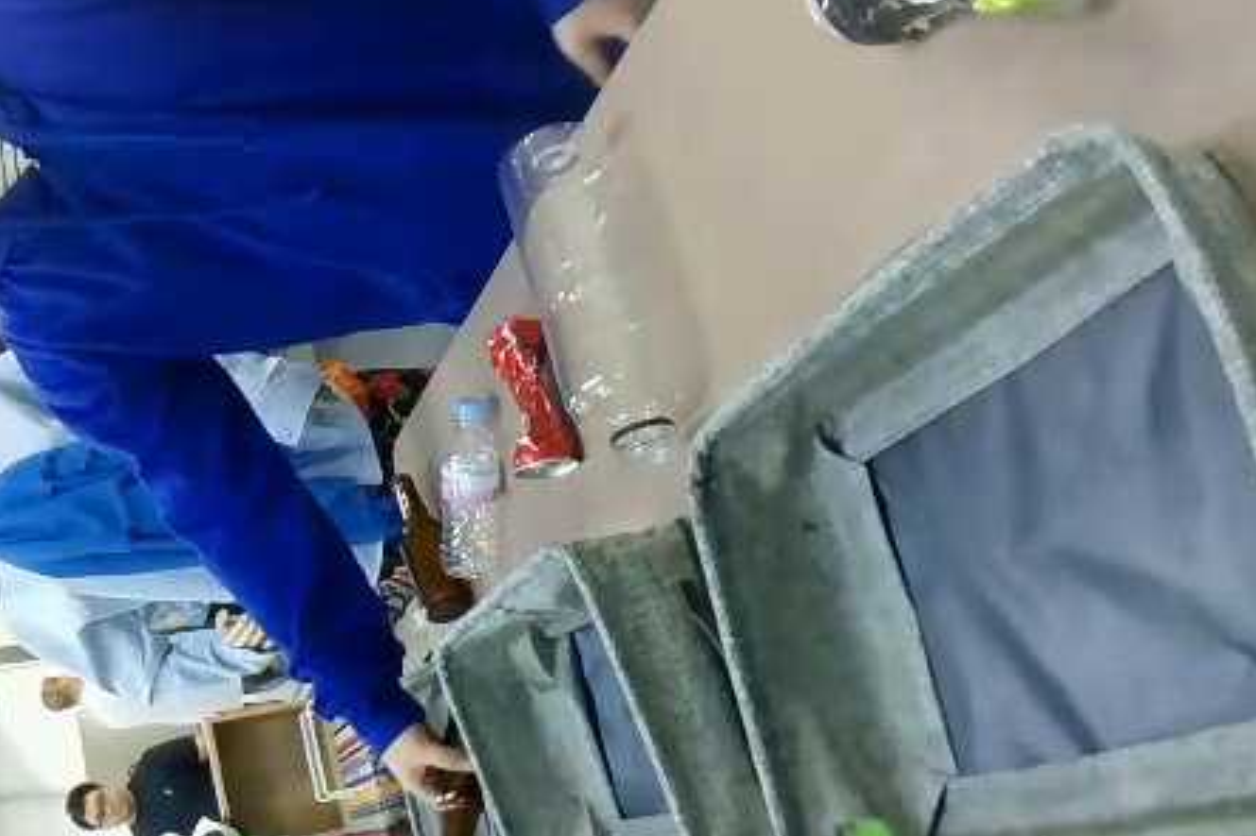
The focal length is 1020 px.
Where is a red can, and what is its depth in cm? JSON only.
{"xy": [548, 449], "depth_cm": 79.0}
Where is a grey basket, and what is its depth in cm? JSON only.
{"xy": [832, 497], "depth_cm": 49.6}
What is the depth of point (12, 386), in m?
1.27
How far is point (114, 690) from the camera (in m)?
1.50
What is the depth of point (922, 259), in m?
0.33
